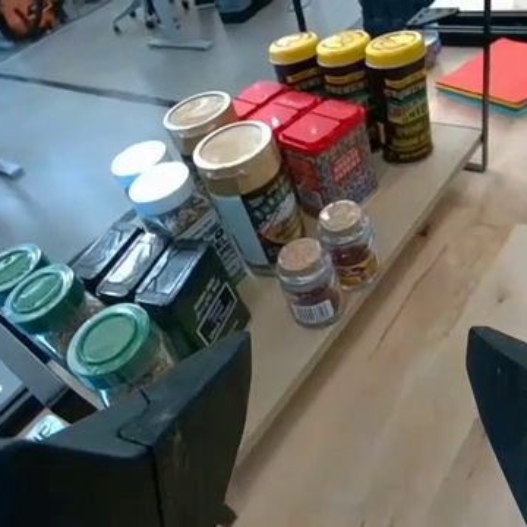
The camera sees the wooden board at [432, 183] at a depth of 42.2 cm.
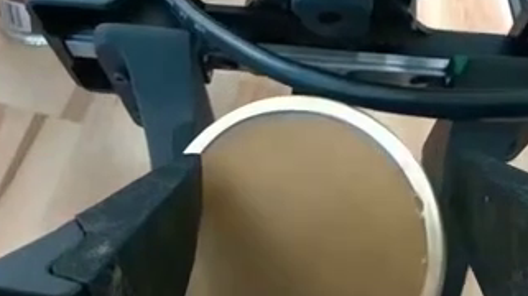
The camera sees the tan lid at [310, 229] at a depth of 10.8 cm.
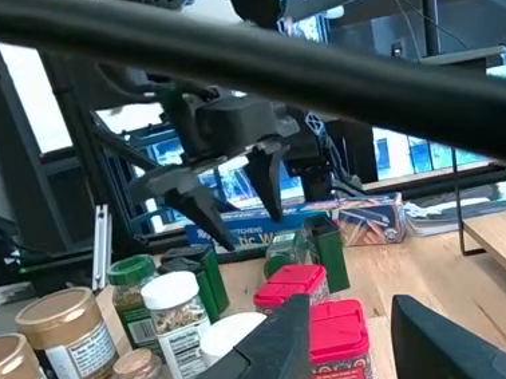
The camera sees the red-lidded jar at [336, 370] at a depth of 27.2 cm.
